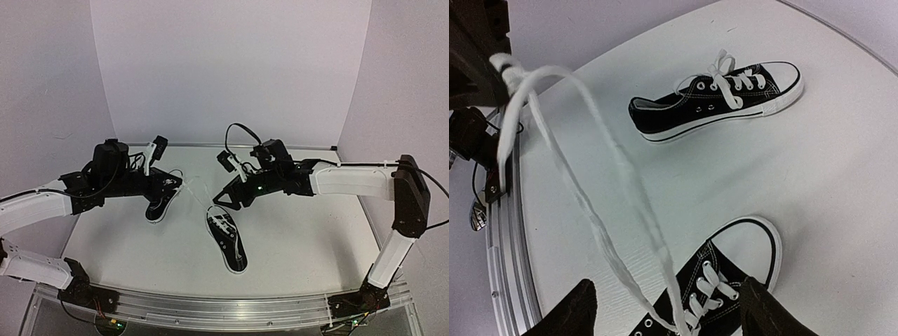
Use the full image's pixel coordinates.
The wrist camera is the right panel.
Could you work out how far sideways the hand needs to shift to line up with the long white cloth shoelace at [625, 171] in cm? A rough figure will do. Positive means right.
-6
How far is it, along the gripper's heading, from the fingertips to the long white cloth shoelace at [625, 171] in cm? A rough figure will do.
24
